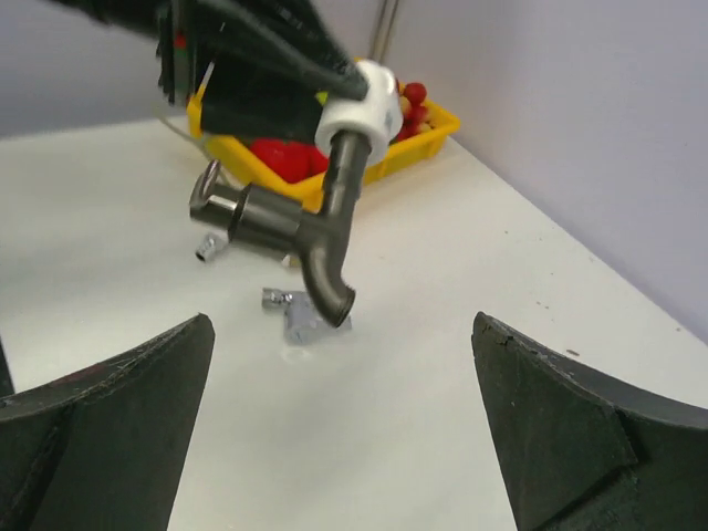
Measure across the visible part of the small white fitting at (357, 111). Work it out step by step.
Physical size ~ 4.0 cm
Endpoints: (328, 97), (397, 132)
Size in the image = sqrt((397 - 328)**2 + (132 - 97)**2) = 77 px
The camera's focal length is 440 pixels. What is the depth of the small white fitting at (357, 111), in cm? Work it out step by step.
Depth = focal length * physical size / size in the image = 440 * 4.0 / 77 = 22.9 cm
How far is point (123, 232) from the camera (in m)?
0.47
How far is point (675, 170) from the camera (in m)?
0.54
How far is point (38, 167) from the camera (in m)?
0.51
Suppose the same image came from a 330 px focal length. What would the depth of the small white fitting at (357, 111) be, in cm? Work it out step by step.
Depth = focal length * physical size / size in the image = 330 * 4.0 / 77 = 17.1 cm
